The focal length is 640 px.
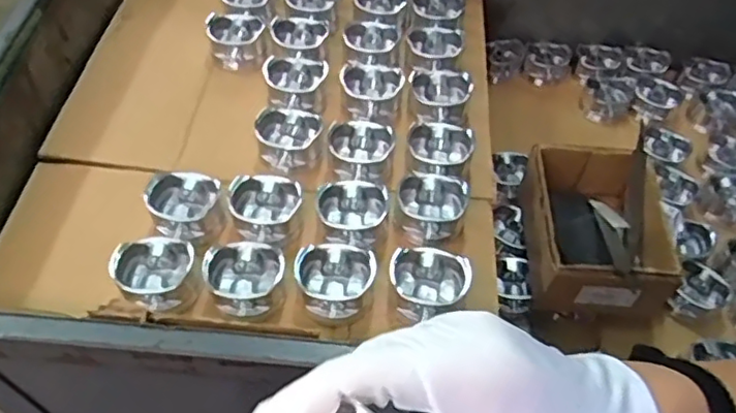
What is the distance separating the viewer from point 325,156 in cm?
72.7

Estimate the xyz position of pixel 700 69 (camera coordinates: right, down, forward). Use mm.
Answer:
(549, -226, 1065)

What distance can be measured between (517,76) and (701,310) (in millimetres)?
468

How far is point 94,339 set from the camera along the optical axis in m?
0.484

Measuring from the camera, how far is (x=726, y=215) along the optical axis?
911 millimetres

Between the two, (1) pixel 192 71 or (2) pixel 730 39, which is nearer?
(1) pixel 192 71

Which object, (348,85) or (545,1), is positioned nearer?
(348,85)

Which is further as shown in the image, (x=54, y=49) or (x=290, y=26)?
(x=290, y=26)

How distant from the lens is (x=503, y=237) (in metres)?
0.876

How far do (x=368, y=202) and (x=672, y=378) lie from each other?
40.6 centimetres

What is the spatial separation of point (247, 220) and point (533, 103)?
61.0 centimetres

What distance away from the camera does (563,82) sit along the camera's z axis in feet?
3.467

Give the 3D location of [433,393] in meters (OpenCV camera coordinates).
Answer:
(0.025, 0.070, 0.241)

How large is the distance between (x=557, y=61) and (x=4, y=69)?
0.820m

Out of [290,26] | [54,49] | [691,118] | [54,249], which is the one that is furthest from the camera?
[691,118]

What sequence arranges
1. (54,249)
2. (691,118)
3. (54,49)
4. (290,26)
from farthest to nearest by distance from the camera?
(691,118)
(290,26)
(54,49)
(54,249)

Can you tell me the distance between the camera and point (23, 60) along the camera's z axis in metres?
0.697

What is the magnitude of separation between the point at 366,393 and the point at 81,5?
746mm

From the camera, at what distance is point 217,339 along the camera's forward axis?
49.4cm

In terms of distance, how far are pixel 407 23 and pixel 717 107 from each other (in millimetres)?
524

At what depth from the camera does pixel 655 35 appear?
1.066m

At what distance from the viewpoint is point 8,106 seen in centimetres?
68.0

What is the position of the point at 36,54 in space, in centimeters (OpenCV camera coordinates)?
(-37.2, -17.1, 72.3)
